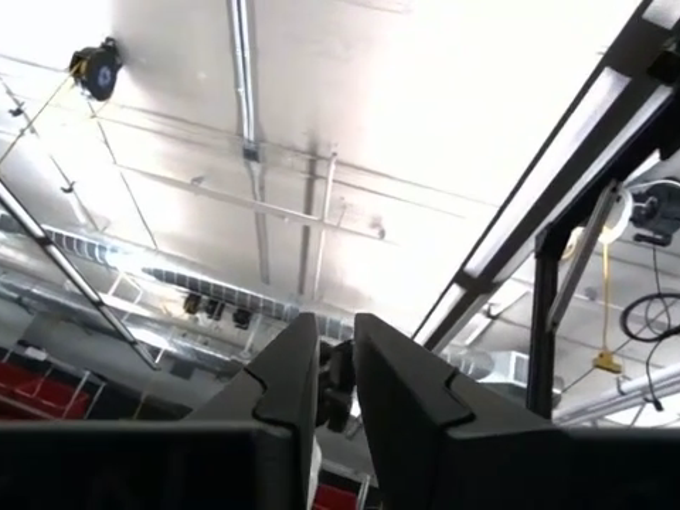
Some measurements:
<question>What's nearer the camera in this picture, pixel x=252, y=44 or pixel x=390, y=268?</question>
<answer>pixel x=252, y=44</answer>
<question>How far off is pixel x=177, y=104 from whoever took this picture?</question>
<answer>8 feet</answer>
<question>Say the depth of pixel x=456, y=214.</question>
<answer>8 feet</answer>
